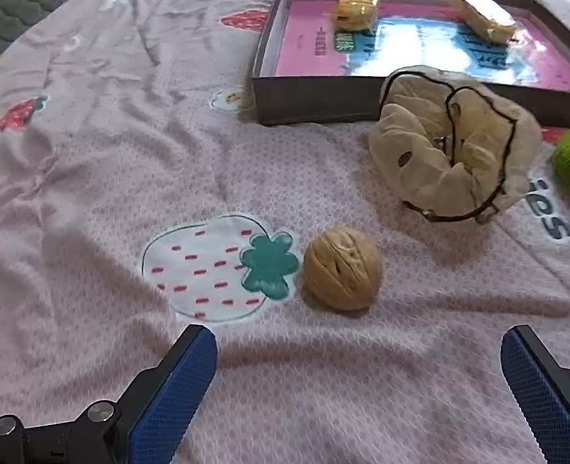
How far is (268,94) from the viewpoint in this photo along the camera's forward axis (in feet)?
0.805

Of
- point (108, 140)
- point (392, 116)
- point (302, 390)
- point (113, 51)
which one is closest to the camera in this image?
point (302, 390)

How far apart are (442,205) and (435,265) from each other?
0.028 meters

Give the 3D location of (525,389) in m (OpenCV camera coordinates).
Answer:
(0.064, 0.045, 0.085)

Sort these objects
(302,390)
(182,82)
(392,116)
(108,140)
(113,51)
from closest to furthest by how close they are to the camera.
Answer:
1. (302,390)
2. (392,116)
3. (108,140)
4. (182,82)
5. (113,51)

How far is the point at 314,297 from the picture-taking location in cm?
16.6

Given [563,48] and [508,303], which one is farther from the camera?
[563,48]

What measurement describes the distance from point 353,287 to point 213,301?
0.205 ft

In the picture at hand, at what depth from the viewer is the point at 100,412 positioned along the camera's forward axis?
76mm

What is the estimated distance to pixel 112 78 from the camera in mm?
309

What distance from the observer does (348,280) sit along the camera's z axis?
15.3cm

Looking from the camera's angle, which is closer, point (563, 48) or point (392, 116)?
point (392, 116)

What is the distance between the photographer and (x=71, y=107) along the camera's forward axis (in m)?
0.282

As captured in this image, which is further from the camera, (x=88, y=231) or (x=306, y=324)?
(x=88, y=231)

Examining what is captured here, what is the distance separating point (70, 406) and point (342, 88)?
0.233m

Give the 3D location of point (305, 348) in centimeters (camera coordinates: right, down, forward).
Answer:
(0.7, 4.6, 15.0)

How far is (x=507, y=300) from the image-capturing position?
149 mm

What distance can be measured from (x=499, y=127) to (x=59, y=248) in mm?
240

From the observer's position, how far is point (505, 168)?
0.499 ft

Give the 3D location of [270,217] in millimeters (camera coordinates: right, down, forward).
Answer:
(-8, -7, 198)

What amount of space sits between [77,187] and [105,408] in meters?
0.182

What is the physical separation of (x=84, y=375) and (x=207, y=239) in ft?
0.296

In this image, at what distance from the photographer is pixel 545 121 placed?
0.759 ft
